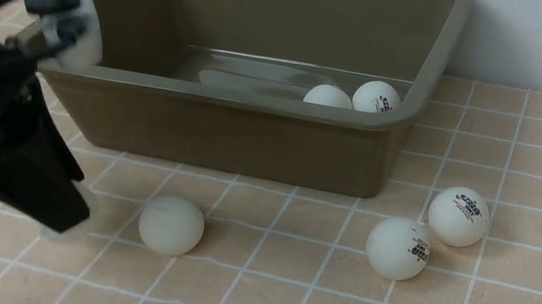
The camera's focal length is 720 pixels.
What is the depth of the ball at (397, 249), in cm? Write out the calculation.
True span ≈ 4.0 cm
Edge pixels: (376, 271), (421, 226)
Apparent span = √((421 − 376)² + (271 − 226)²) = 64 px
Distance from the camera = focal length × true span ÷ apparent span = 720 × 4.0 ÷ 64 = 45.0 cm
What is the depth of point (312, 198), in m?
0.53
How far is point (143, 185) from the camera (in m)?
0.54
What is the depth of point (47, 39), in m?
0.38
